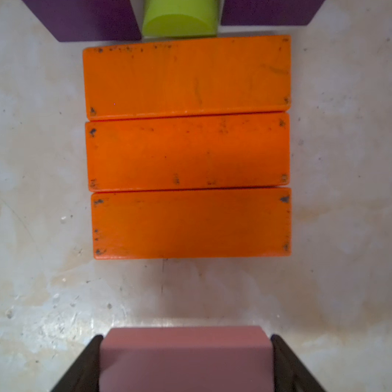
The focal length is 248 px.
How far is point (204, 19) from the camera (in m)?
0.110
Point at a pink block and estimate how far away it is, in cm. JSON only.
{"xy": [187, 380], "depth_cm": 8.1}
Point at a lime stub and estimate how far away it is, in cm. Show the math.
Position in the image: (179, 16)
Edge pixels: (144, 17), (218, 17)
Size in pixels = 218 - 144 = 74 px
True size ≈ 3.4 cm
Depth = focal length × true size / size in pixels = 248 × 3.4 / 74 = 11.4 cm
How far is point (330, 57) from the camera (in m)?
0.121
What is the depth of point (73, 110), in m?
0.126
